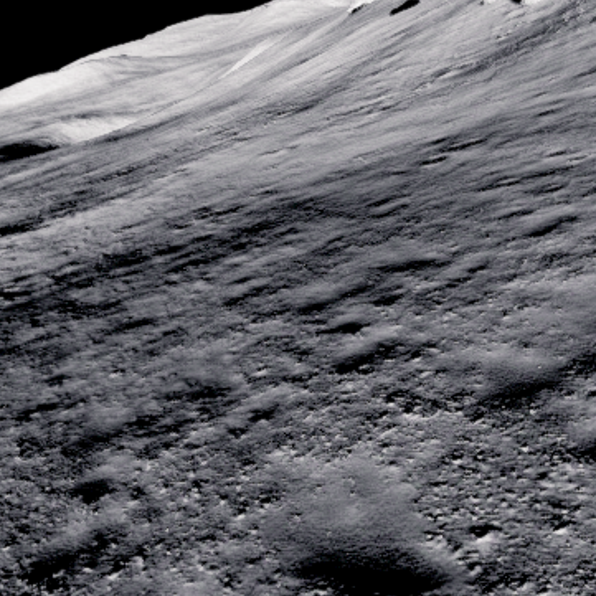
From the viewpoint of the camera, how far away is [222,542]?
5.33 metres

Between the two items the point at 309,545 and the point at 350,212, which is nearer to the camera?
the point at 309,545

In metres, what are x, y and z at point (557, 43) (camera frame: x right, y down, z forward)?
(10.54, -10.41, 20.84)

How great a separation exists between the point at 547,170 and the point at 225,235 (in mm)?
8794

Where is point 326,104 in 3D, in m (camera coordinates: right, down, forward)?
(1.69, -11.91, 31.51)

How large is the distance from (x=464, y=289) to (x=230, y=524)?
470 cm

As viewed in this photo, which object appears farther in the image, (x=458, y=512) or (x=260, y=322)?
(x=260, y=322)

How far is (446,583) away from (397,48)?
38.5m

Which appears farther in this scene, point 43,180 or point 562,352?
point 43,180

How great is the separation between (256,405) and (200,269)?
6887 mm

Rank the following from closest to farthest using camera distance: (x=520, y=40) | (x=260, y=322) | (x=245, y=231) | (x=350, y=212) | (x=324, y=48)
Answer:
(x=260, y=322)
(x=350, y=212)
(x=245, y=231)
(x=520, y=40)
(x=324, y=48)

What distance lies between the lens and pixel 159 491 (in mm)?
6313

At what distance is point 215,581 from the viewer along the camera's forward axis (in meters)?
4.95

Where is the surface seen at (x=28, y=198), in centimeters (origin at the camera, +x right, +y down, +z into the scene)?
(-2277, -850, 4389)

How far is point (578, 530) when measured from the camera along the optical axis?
166 inches

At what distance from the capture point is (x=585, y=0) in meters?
24.3

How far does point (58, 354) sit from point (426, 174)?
9.90 metres

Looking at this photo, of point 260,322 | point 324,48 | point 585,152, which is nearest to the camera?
point 260,322

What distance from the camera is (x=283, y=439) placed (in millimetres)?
6370

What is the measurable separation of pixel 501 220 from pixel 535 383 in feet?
15.4

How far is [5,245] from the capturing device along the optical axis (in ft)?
90.5

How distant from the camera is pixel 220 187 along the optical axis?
888 inches

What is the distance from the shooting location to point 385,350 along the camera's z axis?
7281mm
